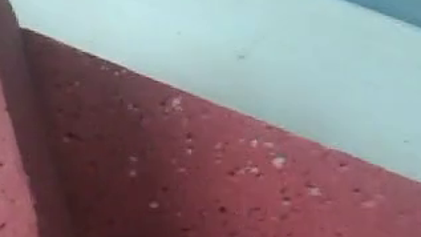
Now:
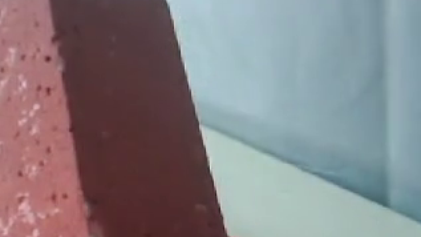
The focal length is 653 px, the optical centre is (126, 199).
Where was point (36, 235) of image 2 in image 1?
moved
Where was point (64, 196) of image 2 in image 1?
moved
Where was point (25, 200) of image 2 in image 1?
moved
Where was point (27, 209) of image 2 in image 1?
moved
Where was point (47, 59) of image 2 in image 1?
moved
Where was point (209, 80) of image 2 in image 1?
out of view
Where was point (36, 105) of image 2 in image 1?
moved
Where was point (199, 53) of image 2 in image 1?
out of view
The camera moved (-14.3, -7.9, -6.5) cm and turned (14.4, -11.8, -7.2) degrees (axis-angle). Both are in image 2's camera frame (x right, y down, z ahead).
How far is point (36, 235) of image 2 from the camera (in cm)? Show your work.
In image 1: it moved, so can't triangulate
Estimated depth ≈ 12.8 cm
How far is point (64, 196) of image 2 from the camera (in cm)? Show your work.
In image 1: it moved, so can't triangulate
Estimated depth ≈ 12.3 cm
